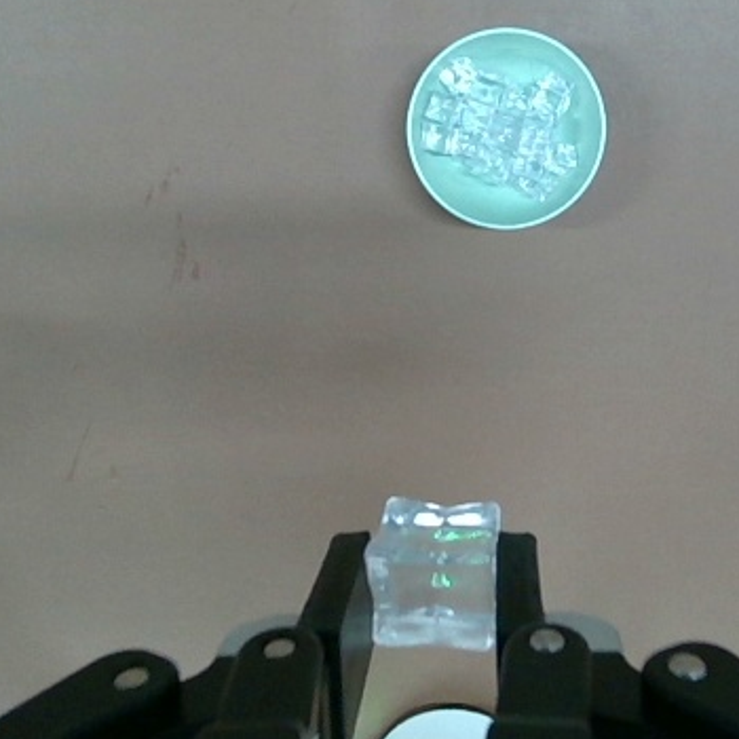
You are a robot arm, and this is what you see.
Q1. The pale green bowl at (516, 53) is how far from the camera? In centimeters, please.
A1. 57.1

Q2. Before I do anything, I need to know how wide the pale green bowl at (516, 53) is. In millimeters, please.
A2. 136

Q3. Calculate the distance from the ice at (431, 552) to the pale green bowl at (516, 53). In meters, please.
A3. 0.468

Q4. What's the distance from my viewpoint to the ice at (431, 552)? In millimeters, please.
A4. 153

